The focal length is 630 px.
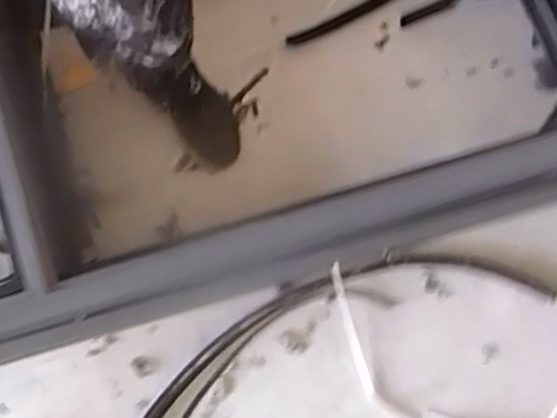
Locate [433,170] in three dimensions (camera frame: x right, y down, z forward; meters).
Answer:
(0.263, -0.066, 1.167)

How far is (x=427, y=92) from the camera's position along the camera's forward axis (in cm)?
120.9

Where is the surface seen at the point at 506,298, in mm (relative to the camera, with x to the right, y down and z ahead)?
(366, 150, 1114)

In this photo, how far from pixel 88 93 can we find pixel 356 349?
64.4 centimetres

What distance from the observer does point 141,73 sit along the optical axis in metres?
1.01

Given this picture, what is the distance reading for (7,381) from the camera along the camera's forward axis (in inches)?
37.06

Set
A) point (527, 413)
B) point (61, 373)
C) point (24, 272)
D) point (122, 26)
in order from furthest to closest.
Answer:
point (527, 413), point (61, 373), point (24, 272), point (122, 26)

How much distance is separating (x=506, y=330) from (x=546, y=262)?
0.13 m

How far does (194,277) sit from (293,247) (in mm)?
172

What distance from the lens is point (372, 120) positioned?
1189 mm

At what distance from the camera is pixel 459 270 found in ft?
3.59

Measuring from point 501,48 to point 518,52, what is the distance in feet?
0.10

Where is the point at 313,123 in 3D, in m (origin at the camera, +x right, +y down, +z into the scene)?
(0.056, -0.153, 1.161)

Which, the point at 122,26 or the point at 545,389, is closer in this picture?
the point at 122,26

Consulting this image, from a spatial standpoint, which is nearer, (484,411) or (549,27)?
(484,411)

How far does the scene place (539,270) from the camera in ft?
3.67

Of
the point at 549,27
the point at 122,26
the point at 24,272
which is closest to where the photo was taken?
the point at 122,26

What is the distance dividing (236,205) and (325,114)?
9.71 inches

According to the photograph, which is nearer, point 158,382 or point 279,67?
point 158,382

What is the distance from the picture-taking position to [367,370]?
103.3cm

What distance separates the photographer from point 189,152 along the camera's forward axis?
1042mm

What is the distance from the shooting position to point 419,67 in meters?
1.21

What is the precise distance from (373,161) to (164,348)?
0.50m
